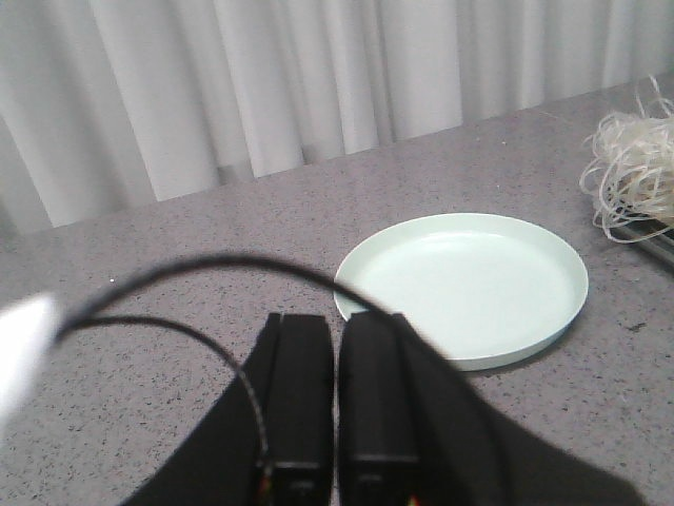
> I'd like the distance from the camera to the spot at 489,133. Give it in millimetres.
716 millimetres
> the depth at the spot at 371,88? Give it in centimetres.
71 centimetres
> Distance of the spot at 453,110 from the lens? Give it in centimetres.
72 centimetres
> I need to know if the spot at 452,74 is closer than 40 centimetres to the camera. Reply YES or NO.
NO
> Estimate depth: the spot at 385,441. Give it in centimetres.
8 centimetres
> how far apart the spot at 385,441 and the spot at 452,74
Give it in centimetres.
68 centimetres
